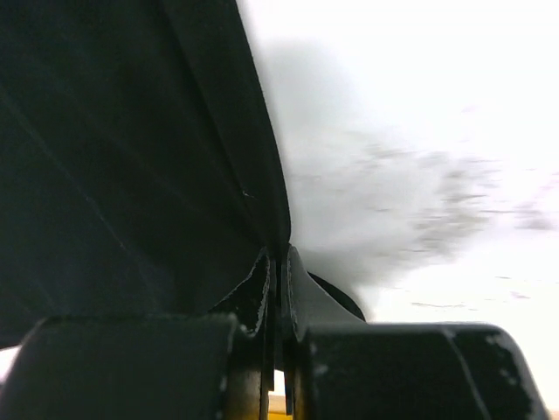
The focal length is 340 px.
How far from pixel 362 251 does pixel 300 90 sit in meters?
0.069

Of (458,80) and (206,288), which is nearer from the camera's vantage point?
(458,80)

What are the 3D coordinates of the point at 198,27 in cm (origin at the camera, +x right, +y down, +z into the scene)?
(-2.5, -5.4, 10.0)

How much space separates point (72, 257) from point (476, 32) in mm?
195

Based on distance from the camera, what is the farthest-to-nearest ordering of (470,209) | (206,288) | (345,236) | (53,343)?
1. (206,288)
2. (345,236)
3. (470,209)
4. (53,343)

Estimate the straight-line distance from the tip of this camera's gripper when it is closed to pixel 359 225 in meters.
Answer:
0.037

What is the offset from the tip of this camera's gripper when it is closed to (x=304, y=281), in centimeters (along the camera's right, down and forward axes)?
(0.8, 0.2, -4.7)

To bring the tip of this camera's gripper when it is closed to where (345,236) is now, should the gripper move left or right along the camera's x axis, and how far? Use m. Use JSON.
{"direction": "right", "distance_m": 0.026}

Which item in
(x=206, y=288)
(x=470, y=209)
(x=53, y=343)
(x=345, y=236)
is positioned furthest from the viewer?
(x=206, y=288)

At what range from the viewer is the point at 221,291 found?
162 millimetres

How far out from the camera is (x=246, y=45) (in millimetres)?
102

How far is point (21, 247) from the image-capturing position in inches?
7.01

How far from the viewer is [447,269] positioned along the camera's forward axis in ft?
0.445

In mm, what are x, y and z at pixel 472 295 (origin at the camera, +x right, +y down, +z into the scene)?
(78, 35, 140)

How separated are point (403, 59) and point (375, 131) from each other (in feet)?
0.075

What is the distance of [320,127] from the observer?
11.3cm

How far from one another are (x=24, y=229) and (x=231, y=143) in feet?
0.419

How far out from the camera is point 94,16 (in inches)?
4.16

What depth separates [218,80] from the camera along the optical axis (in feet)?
0.356

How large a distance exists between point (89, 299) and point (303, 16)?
18.3 cm

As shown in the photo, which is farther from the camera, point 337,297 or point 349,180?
point 337,297

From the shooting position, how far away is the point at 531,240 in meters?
0.118

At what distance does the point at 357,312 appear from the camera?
0.156 metres

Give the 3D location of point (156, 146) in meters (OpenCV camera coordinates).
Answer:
(-0.048, -0.024, 0.127)

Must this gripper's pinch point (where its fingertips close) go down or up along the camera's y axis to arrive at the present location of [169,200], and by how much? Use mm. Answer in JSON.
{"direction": "up", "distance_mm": 23}

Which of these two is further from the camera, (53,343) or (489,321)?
(489,321)

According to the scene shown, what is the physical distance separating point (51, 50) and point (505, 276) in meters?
0.183
